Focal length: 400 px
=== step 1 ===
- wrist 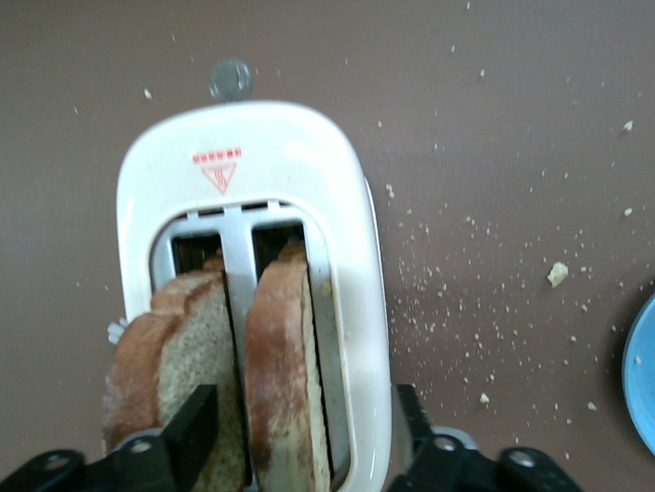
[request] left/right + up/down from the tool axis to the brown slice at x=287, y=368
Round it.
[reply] Left 0 inches, then up 1 inch
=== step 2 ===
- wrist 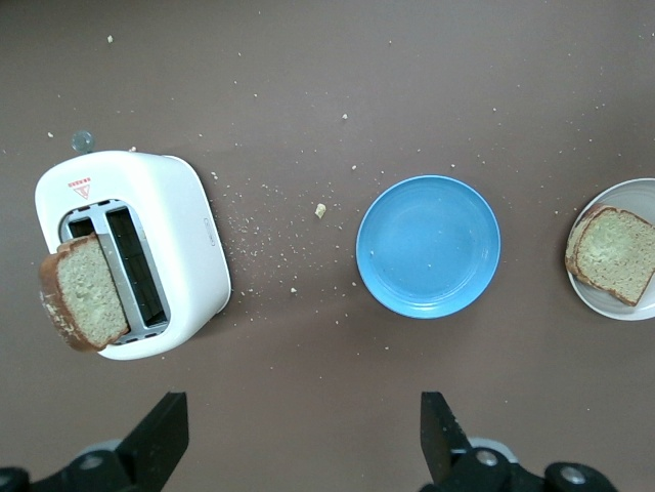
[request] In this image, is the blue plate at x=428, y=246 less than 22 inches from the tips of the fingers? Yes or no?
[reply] Yes
